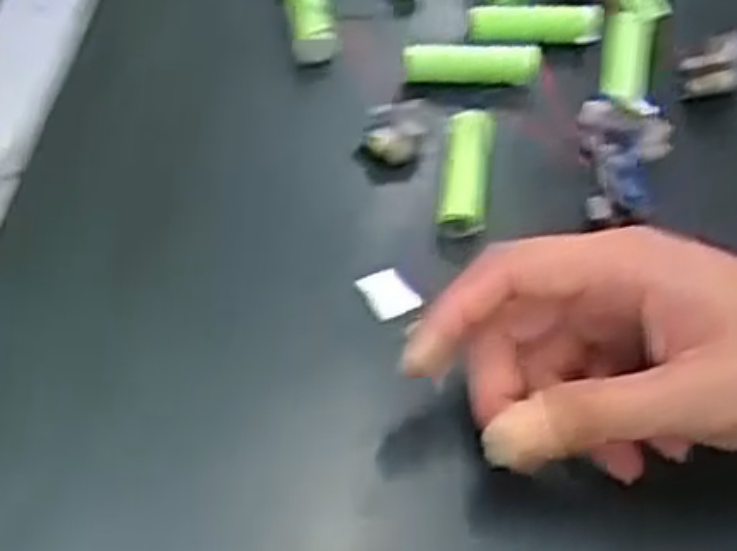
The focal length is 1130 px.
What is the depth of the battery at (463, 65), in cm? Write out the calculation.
Edges: (403, 63), (541, 65)
Physical size ≈ 5.3 cm
Apparent size = √((541 - 403)² + (65 - 63)²) = 138 px
Depth = focal length × physical size / apparent size = 1130 × 5.3 / 138 = 43.4 cm
